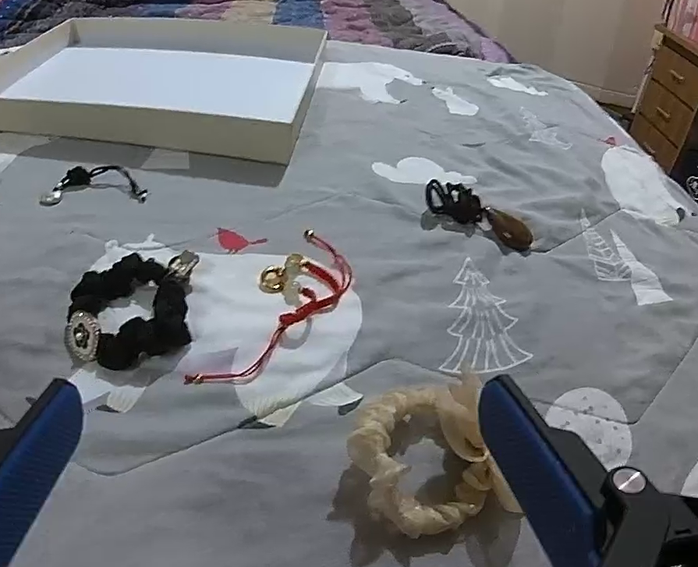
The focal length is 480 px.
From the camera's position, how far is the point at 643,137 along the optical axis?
2063 mm

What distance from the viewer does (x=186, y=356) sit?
8.47 inches

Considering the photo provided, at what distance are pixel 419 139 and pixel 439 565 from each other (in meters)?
0.325

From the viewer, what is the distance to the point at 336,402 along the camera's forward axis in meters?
0.213

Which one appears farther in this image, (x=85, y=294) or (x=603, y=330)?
(x=603, y=330)

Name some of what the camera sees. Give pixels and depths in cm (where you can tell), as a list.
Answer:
- red cord bracelet (301, 312)
- shallow white box (153, 117): 31.2 cm
- grey quilt (200, 546): 15.6 cm
- black scrunchie (133, 320): 20.2 cm
- cream scrunchie (426, 468): 19.6 cm
- brown stone pendant (484, 210): 32.0 cm

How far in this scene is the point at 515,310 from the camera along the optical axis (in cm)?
26.9

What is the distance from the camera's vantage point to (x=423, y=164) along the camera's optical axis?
36.6 cm

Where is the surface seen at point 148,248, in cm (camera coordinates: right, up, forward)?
(-11.5, 1.9, 25.9)

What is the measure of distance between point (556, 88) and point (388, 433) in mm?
547

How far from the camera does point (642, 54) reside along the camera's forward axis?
92.90 inches

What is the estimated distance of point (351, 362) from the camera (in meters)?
0.229

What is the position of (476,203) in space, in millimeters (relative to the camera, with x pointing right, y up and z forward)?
(87, 53, 317)

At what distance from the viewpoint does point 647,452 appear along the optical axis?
0.210 metres

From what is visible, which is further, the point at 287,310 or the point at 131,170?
the point at 131,170

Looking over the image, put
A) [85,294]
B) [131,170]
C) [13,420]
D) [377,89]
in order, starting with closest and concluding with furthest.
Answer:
[13,420] < [85,294] < [131,170] < [377,89]

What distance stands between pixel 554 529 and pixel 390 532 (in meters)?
0.112

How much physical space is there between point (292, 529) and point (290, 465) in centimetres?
2.9
